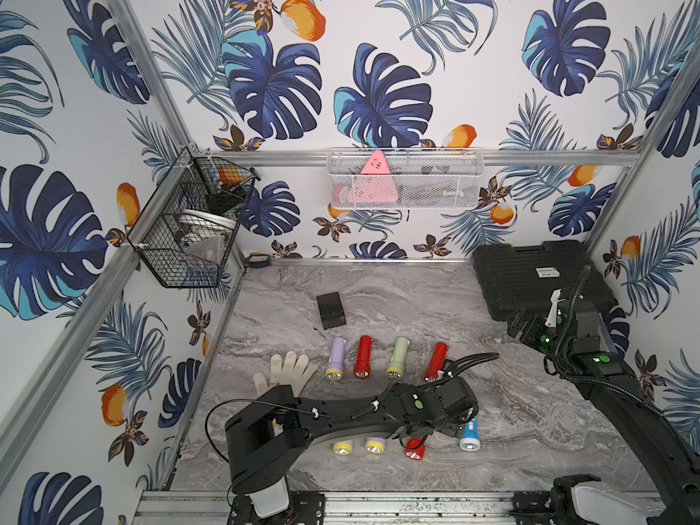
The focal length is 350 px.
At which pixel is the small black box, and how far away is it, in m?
(330, 306), 1.074 m
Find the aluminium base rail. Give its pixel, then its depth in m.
(376, 516), 0.773 m
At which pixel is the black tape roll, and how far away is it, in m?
(255, 259), 1.232 m
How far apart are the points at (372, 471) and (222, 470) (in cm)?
34.6
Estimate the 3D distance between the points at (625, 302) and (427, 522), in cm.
81.1
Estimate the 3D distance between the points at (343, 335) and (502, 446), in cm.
51.8
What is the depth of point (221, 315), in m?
1.158
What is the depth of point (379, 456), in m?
0.839
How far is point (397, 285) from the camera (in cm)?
118.1
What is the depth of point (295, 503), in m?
0.768
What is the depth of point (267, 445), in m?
0.439
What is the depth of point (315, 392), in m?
0.946
